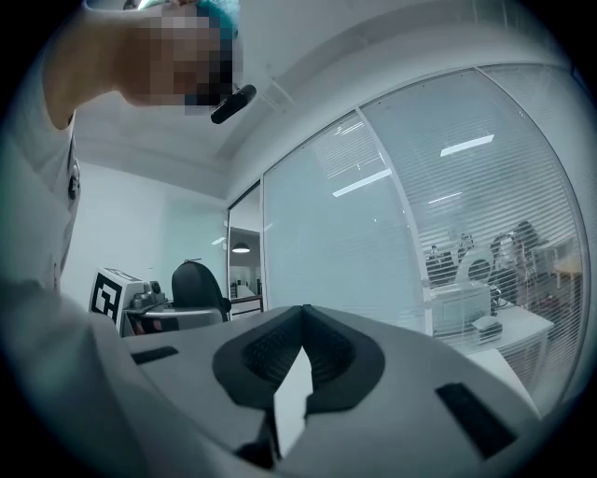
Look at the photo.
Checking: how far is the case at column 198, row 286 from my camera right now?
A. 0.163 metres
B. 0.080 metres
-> A.
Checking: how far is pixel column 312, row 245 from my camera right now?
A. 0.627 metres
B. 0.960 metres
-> B.
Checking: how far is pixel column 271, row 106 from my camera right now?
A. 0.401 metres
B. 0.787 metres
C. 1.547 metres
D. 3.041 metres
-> C.
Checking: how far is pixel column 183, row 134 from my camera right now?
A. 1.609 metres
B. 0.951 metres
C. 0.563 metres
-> A.
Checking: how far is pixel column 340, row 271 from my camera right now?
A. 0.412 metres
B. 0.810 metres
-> B.
